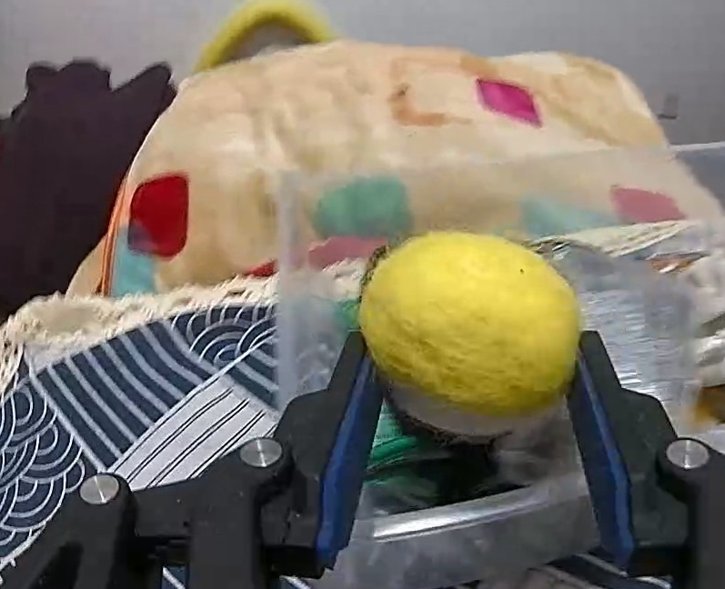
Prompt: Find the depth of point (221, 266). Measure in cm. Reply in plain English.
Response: The depth of point (221, 266) is 53.3 cm.

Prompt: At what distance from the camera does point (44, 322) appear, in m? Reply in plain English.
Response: Measured from the camera, point (44, 322) is 0.282 m away.

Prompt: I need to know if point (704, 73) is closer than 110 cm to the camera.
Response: No

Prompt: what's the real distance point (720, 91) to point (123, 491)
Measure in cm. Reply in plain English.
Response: Straight-line distance, point (720, 91) to point (123, 491): 208.5 cm.

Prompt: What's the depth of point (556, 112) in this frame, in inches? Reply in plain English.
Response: The z-distance from the camera to point (556, 112) is 27.0 in.

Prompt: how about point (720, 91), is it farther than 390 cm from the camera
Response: No

